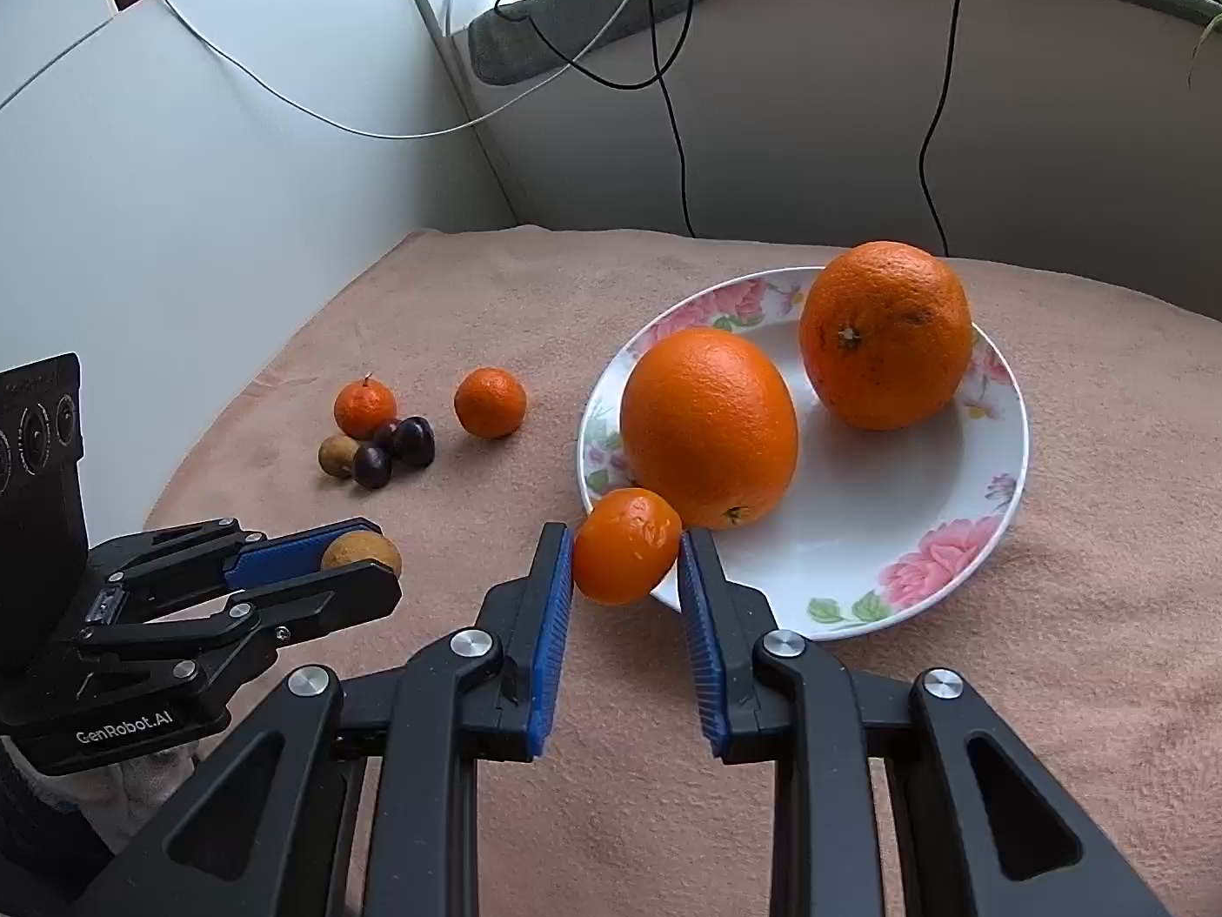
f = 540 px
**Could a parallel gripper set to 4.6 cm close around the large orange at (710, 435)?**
no

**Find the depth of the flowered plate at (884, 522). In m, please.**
0.174 m

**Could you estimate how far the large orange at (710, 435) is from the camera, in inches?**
6.4 in

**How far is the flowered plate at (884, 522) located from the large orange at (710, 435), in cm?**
7.7 cm

